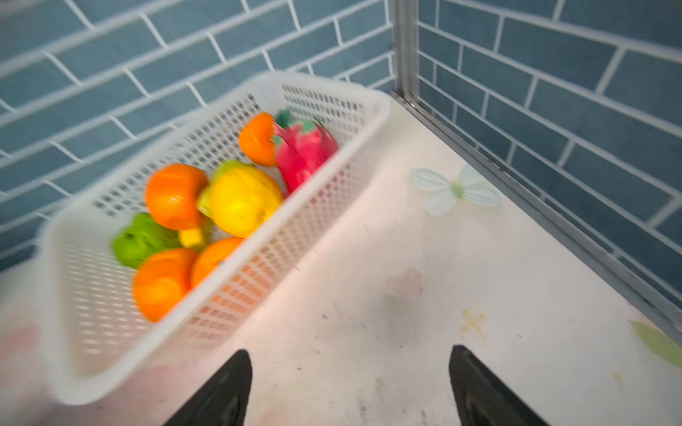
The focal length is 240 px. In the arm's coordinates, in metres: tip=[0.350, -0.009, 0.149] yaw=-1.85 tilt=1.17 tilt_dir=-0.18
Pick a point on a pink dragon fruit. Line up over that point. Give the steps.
Pink dragon fruit: at (304, 142)
Spot straight below the gripper: (384, 396)
Error right in the picture ≈ -0.061 m
Error up in the picture ≈ 0.222 m
Picture right, in the arm's axes = (cos(yaw), sin(yaw)) = (cos(-1.85), sin(-1.85)) = (-0.276, -0.961)
Picture up, in the arm's axes = (-sin(yaw), cos(yaw)) = (0.961, -0.276)
Move = error right · picture right + error up · picture up = -0.061 · (-0.276, -0.961) + 0.222 · (0.961, -0.276) = (0.230, -0.003) m
Goal = tip + move = (0.350, -0.009) + (0.230, -0.003) = (0.580, -0.012) m
Length of the move = √(0.230² + (-0.003)²) = 0.230 m
Already lined up (within 0.02 m)? 0.230 ≥ 0.02, so no
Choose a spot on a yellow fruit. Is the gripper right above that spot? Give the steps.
Yellow fruit: at (247, 197)
Spot straight below the gripper: (384, 396)
Error right in the picture ≈ -0.114 m
Error up in the picture ≈ 0.151 m
Picture right, in the arm's axes = (cos(yaw), sin(yaw)) = (cos(-1.85), sin(-1.85)) = (-0.276, -0.961)
Picture up, in the arm's axes = (-sin(yaw), cos(yaw)) = (0.961, -0.276)
Move = error right · picture right + error up · picture up = -0.114 · (-0.276, -0.961) + 0.151 · (0.961, -0.276) = (0.177, 0.068) m
Goal = tip + move = (0.350, -0.009) + (0.177, 0.068) = (0.527, 0.059) m
Length of the move = √(0.177² + 0.068²) = 0.190 m
Lined up (within 0.02 m)? 0.190 ≥ 0.02, so no
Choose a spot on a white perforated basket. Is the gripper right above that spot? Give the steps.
White perforated basket: at (100, 340)
Spot straight below the gripper: (384, 396)
Error right in the picture ≈ -0.213 m
Error up in the picture ≈ 0.029 m
Picture right, in the arm's axes = (cos(yaw), sin(yaw)) = (cos(-1.85), sin(-1.85)) = (-0.276, -0.961)
Picture up, in the arm's axes = (-sin(yaw), cos(yaw)) = (0.961, -0.276)
Move = error right · picture right + error up · picture up = -0.213 · (-0.276, -0.961) + 0.029 · (0.961, -0.276) = (0.087, 0.197) m
Goal = tip + move = (0.350, -0.009) + (0.087, 0.197) = (0.437, 0.188) m
Length of the move = √(0.087² + 0.197²) = 0.215 m
Lined up (within 0.02 m)? 0.215 ≥ 0.02, so no
